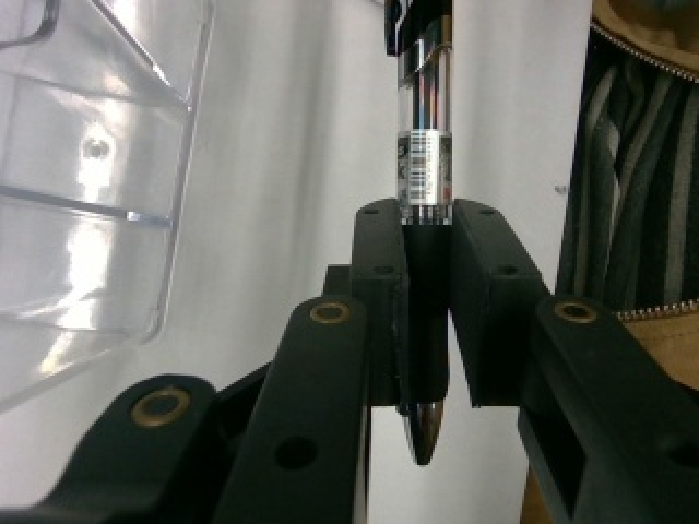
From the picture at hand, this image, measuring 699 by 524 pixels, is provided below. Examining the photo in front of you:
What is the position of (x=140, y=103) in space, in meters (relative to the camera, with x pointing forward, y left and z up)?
(0.171, 0.072, 0.055)

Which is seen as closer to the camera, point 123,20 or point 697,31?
point 123,20

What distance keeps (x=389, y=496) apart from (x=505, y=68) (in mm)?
171

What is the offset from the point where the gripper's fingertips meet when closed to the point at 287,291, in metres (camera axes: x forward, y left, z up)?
(0.066, 0.043, -0.009)

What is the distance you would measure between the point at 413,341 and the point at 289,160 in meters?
0.10

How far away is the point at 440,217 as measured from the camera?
9.5 centimetres

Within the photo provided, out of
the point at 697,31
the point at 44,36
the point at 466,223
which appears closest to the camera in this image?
the point at 466,223

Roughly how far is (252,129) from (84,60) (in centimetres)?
6.0

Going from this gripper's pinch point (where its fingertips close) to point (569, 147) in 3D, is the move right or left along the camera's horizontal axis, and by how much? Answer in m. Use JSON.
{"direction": "right", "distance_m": 0.066}

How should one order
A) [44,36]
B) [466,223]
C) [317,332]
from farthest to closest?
1. [44,36]
2. [466,223]
3. [317,332]

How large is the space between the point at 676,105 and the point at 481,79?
109 millimetres

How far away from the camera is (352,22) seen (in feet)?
0.57

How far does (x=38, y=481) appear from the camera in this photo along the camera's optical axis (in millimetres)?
175

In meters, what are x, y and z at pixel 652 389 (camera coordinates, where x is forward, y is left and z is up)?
(0.055, -0.037, -0.016)

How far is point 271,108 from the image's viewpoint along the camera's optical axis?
17.4 cm

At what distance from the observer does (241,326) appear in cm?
17.6

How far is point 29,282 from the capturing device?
0.17 m

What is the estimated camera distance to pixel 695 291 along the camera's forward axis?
0.644 ft

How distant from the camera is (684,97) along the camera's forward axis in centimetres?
20.6

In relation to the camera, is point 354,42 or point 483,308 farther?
point 354,42

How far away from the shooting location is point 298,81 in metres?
0.17

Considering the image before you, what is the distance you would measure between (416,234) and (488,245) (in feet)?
0.05

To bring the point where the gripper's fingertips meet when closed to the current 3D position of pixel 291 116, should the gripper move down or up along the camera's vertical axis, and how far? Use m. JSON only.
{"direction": "up", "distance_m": 0.055}

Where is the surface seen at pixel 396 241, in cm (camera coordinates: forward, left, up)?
(9.0, -0.9, 0.4)

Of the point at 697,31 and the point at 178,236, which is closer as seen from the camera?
the point at 178,236

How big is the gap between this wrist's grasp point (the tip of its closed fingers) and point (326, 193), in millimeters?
76

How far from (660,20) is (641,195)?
0.267 ft
